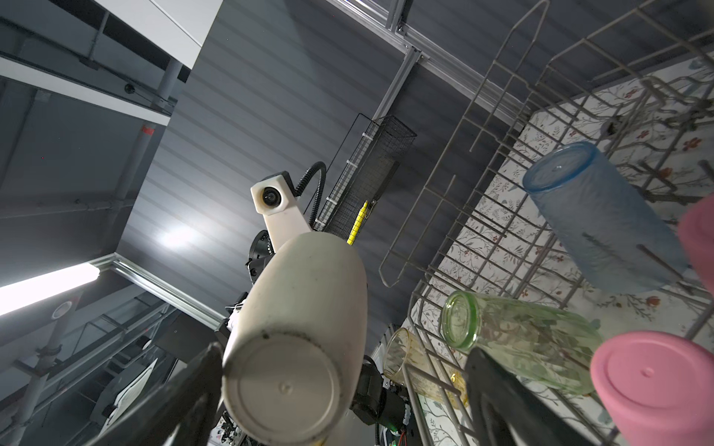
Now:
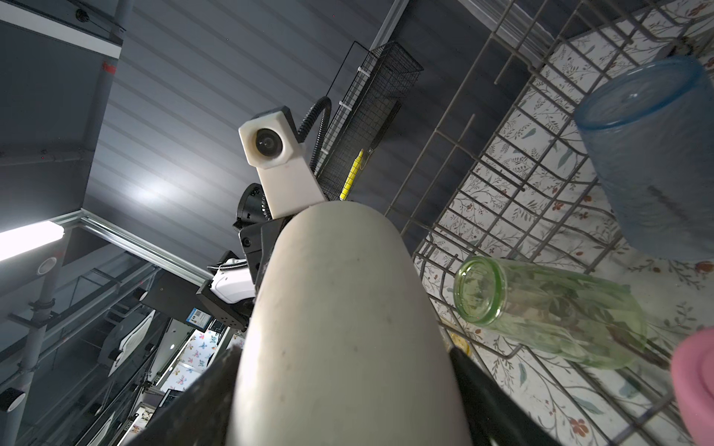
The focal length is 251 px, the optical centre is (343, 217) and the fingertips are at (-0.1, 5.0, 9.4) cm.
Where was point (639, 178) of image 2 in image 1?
[574, 227]
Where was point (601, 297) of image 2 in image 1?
[569, 327]
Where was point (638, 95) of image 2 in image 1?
[561, 167]
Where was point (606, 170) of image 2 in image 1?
[550, 220]
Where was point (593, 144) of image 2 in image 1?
[537, 201]
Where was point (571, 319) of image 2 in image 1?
[543, 345]
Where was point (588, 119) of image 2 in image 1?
[532, 182]
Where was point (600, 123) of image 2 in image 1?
[539, 186]
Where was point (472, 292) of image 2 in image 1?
[457, 323]
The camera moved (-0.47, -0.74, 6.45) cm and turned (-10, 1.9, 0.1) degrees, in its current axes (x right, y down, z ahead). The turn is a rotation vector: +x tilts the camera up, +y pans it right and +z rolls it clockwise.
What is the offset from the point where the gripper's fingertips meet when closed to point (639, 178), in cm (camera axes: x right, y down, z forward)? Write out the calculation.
Same point in image 1: (574, 227)
Lens distortion: small
Without the rotation = (574, 227) rotated by (10, -1.9, -0.1) degrees = (561, 183)
Disparity in x = 561 - 639 = -78 px
Pixels from centre = 561 - 343 = 218 px
Depth = (focal length * move right - pixels from centre * move ahead) / disparity = (251 * (-0.47) - 218 * 6.45) / (-78) = (-117.97 - 1406.1) / (-78) = -1524.07 / (-78) = 19.5 cm
Right of the camera: about 23.1 cm
Down from the camera: about -2.8 cm
From the fingertips = (right, down, depth) - fingertips = (23.1, -2.8, 19.5) - (-0.1, 5.0, 9.4) = (23.2, -7.8, 10.1) cm
Between the fingers? no
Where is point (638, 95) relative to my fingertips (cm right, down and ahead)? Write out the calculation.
Same point in image 1: (561, 167)
Lens distortion: small
Without the rotation = (561, 167) rotated by (10, -1.9, -0.1) degrees = (557, 121)
Disparity in x = 557 - 638 = -81 px
Pixels from centre = 557 - 343 = 214 px
Depth = (focal length * move right - pixels from centre * move ahead) / disparity = (251 * (-0.47) - 214 * 6.45) / (-81) = (-117.97 - 1380.3) / (-81) = -1498.27 / (-81) = 18.5 cm
Right of the camera: about 21.9 cm
Down from the camera: about -8.4 cm
From the fingertips = (right, down, depth) - fingertips = (21.9, -8.4, 18.5) - (-0.1, 5.0, 9.4) = (22.0, -13.4, 9.1) cm
Between the fingers? no
